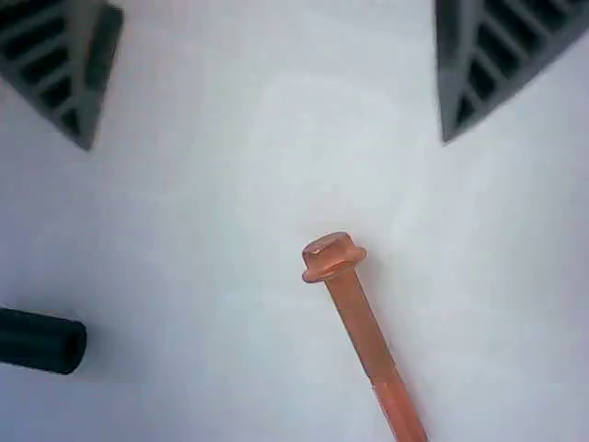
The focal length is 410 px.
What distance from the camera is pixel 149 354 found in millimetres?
229

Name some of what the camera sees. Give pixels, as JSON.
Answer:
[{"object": "bolt", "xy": [362, 327]}]

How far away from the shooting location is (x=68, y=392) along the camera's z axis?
22.0 cm

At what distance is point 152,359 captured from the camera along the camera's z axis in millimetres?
228

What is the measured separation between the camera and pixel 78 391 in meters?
0.221

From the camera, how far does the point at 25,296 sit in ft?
0.747

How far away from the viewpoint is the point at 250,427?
0.226 metres

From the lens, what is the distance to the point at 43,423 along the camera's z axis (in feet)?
0.707

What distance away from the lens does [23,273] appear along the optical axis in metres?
0.229
